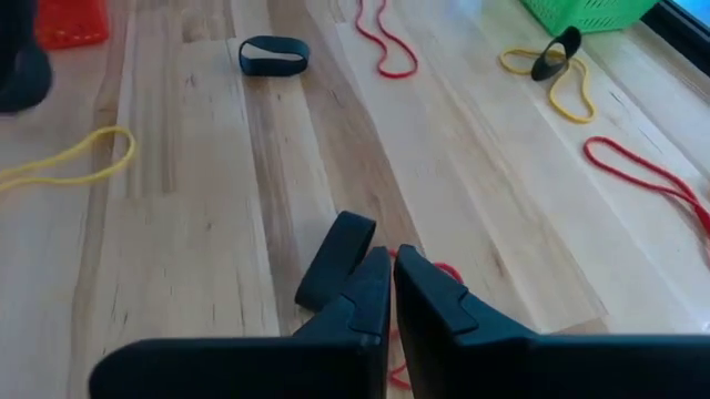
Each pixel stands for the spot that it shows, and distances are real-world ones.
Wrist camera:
[request] Calculate the distance from the spot at pixel (427, 335) to the spot at pixel (401, 81).
[reply] Approx. 25.5 centimeters.
[request] How far is the spot at pixel (427, 335) from where the picture was taken?
[reply] Approx. 6.9 centimeters.
[request] The spot at pixel (198, 215) or the spot at pixel (401, 81): which one is farther away from the camera?
[reply] The spot at pixel (401, 81).
